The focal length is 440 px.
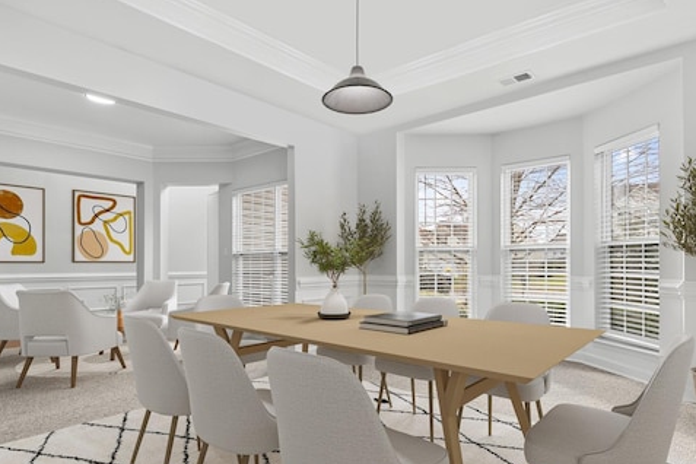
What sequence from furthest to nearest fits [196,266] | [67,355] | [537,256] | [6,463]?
[196,266] → [537,256] → [67,355] → [6,463]

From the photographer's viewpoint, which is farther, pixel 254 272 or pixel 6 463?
pixel 254 272

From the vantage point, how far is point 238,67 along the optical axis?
12.9 feet

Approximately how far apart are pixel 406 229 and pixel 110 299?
4973 millimetres

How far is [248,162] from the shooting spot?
6.84 metres

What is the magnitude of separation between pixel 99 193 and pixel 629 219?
24.3ft

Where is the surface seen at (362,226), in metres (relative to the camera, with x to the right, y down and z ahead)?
(0.18, -0.05, 5.37)

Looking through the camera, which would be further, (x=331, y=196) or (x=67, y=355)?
(x=331, y=196)

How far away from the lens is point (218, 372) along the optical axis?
1529 mm

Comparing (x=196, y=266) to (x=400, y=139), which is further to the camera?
(x=196, y=266)

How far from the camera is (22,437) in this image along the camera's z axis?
2718mm

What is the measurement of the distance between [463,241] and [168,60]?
3822 millimetres

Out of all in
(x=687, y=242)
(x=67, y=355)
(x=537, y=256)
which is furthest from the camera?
(x=537, y=256)

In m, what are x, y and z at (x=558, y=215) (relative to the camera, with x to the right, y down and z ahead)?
(2.42, -0.18, 5.12)

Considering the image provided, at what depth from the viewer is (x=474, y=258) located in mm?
5576

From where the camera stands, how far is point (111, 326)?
4.14m

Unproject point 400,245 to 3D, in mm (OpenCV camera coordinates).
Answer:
(646, 181, 5443)

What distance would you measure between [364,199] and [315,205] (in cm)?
74

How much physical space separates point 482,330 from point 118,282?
6916mm

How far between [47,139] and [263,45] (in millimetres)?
3994

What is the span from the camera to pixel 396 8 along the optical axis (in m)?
3.32

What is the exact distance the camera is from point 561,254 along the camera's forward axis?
16.6ft

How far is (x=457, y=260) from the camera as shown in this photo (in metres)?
5.63
